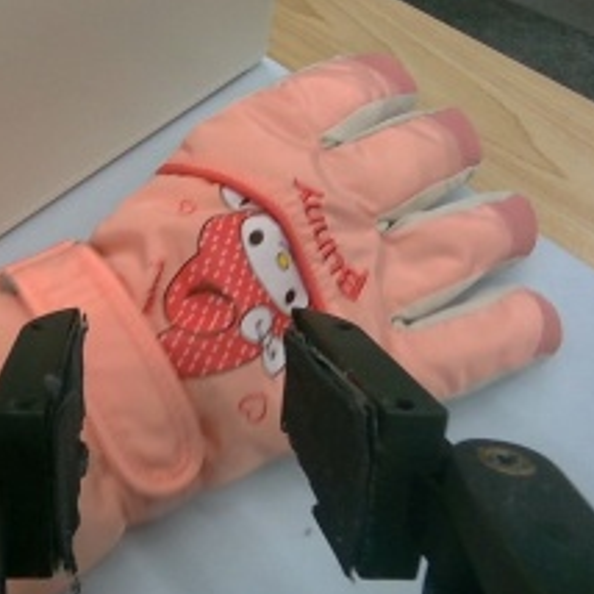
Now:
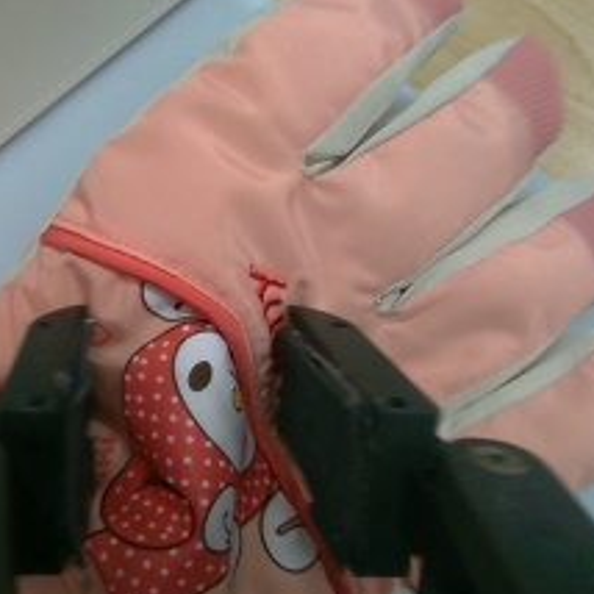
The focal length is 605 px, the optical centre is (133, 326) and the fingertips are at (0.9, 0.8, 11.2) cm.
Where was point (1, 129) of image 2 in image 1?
[116, 146]
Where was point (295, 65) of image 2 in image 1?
[315, 94]
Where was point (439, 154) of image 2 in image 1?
[401, 147]
